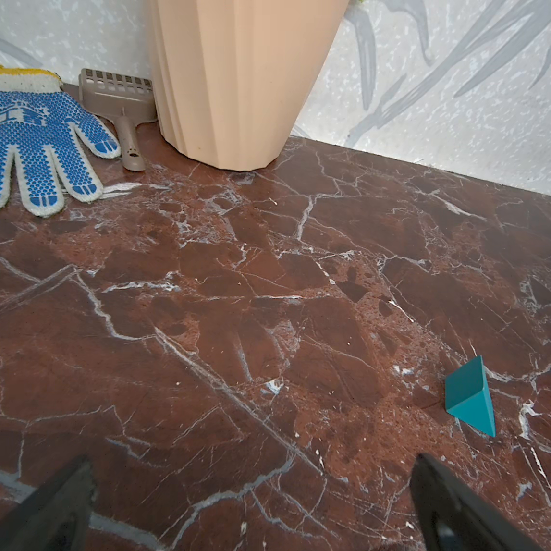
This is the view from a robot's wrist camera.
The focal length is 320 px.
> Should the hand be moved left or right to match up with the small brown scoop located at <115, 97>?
It's left for the small brown scoop located at <115, 97>.
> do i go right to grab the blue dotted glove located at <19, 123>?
no
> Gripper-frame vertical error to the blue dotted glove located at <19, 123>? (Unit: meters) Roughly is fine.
The up/down offset of the blue dotted glove located at <19, 123> from the tool axis, in the gripper frame, is 0.08 meters up.
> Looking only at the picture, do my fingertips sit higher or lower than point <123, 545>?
In the picture, the fingertips appear higher than point <123, 545>.
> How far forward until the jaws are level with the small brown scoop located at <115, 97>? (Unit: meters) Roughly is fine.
The small brown scoop located at <115, 97> is 0.35 meters ahead.
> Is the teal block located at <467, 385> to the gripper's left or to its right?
Confirmed: right.
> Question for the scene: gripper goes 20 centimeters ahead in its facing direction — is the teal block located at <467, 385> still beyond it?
no
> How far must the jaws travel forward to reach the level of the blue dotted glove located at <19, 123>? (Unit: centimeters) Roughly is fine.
Looks like 29 centimeters.
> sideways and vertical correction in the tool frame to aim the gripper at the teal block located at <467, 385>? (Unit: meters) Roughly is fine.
To line the gripper up with the teal block located at <467, 385> in its own frame, it should move 0.16 meters right and 0.08 meters down.
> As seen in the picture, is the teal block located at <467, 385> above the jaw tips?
Yes.
